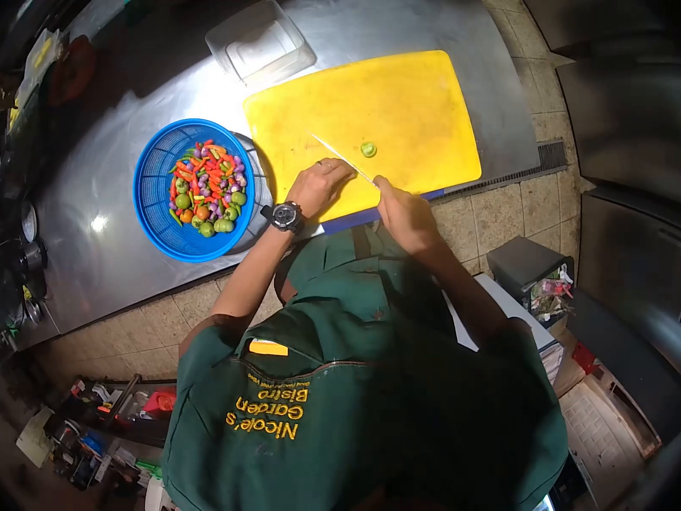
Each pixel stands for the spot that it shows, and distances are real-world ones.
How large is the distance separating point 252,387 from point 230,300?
0.175 metres

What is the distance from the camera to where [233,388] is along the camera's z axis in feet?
0.695

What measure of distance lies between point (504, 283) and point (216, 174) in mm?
1467

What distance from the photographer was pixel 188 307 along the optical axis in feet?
5.049

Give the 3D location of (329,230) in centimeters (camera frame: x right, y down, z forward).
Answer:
(-2.2, -5.2, 53.8)

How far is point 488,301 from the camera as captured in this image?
379 millimetres

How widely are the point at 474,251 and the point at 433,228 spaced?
123.6cm

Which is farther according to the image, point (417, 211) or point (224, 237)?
point (224, 237)

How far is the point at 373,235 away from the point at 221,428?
1.317 feet

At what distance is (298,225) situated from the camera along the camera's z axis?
17.32 inches

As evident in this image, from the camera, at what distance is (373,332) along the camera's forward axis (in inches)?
10.15

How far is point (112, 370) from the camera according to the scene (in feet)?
5.914

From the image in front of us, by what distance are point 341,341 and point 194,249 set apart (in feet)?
1.271

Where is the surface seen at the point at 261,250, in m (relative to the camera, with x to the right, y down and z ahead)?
(-0.129, -0.008, 0.412)

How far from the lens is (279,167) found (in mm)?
488

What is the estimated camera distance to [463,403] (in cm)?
19.2

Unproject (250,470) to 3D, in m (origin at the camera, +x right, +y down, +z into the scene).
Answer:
(-0.070, 0.171, 0.145)

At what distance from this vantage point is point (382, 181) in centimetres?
41.4

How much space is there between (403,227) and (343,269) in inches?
4.49
